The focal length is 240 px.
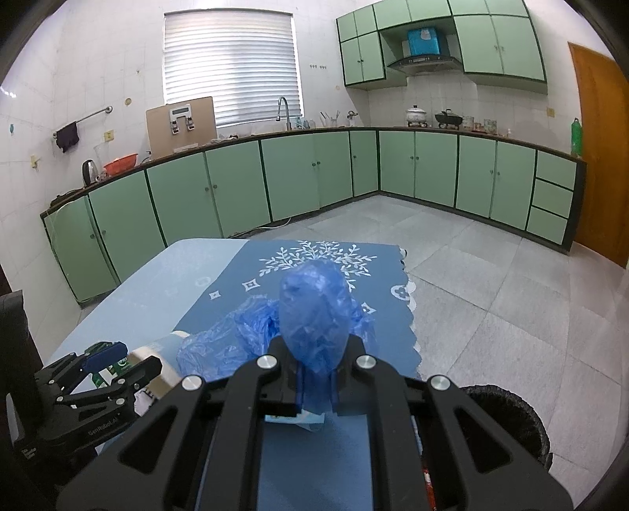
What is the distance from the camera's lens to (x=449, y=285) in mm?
1079

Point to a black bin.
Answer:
(511, 417)

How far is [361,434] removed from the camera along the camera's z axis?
168 mm

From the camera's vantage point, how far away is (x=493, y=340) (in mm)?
732

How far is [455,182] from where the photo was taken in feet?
5.893

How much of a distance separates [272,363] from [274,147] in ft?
6.116

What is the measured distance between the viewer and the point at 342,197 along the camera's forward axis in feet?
7.444

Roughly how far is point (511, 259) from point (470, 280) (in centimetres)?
46.7

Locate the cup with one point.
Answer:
(171, 354)

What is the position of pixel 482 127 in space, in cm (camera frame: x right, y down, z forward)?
(141.8, -111.3, 147.1)

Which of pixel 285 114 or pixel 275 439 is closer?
pixel 275 439

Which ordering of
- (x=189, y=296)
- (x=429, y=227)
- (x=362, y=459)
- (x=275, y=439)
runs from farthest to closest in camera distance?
(x=429, y=227)
(x=189, y=296)
(x=275, y=439)
(x=362, y=459)

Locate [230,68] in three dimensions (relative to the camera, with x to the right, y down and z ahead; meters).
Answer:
(-0.794, -1.747, 1.610)

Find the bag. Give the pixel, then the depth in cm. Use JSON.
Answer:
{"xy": [315, 318], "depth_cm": 7.8}

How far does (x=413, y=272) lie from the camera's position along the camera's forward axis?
122.5cm

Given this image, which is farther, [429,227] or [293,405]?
[429,227]

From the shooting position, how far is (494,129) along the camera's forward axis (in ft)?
4.481

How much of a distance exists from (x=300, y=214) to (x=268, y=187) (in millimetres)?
405

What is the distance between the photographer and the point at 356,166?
7.363 ft

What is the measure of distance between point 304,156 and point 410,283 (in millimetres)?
1769
